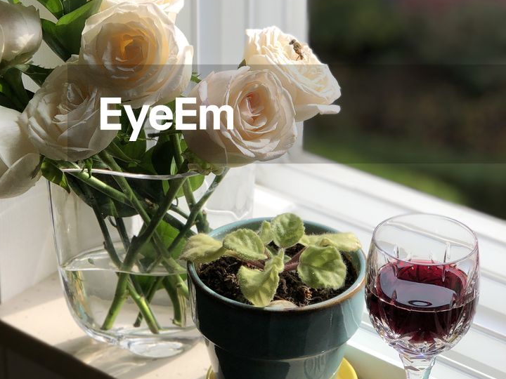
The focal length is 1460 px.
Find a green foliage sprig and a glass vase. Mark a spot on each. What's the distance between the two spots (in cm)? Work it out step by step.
Green foliage sprig: pixel (275, 257), depth ≈ 89.3 cm
Glass vase: pixel (133, 264), depth ≈ 97.2 cm
Offset in the image plane ≈ 8.9 cm
Depth offset = 97.2 - 89.3 = 7.9 cm
Straight-line distance = √(offset in the image plane² + depth offset²) = √(8.9² + 7.9²) = 11.9 cm
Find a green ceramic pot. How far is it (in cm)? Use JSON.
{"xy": [275, 345], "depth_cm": 89.3}
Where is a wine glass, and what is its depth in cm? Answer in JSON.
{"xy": [419, 332], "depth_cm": 87.7}
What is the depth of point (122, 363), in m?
1.036
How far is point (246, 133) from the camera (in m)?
0.857
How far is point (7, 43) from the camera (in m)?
0.893
